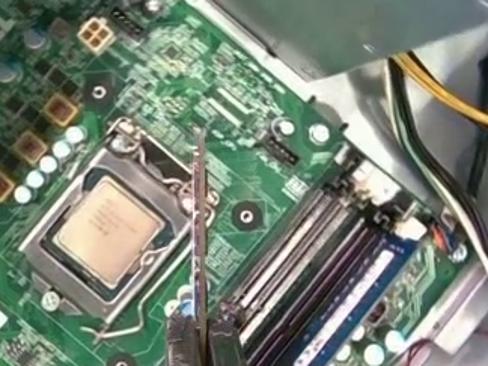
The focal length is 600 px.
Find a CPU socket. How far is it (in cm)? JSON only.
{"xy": [118, 222], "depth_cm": 22.5}
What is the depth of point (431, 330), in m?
0.242
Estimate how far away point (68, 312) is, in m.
0.225
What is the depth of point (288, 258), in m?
0.229
